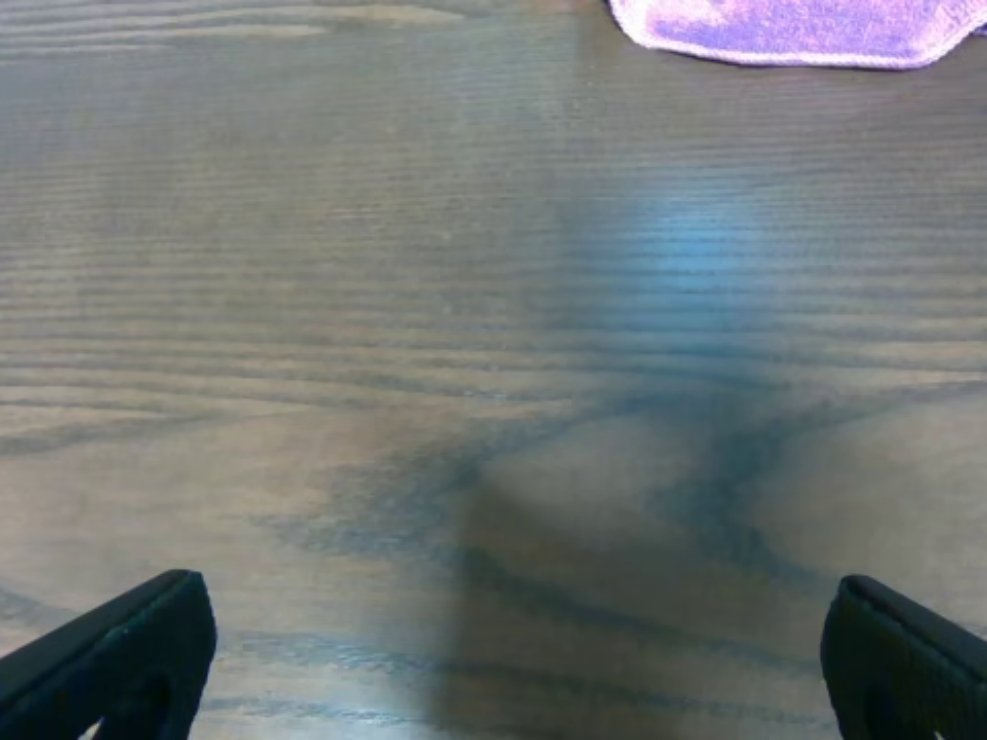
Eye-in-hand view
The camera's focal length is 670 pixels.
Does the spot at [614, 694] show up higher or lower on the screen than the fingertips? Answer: Lower.
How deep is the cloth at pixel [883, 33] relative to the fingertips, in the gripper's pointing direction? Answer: ~21.4 cm.
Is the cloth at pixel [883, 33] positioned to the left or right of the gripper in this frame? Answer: Right.
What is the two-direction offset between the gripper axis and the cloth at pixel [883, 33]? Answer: 14.3 cm right, 7.7 cm up.
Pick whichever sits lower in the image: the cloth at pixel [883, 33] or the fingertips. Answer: The fingertips.
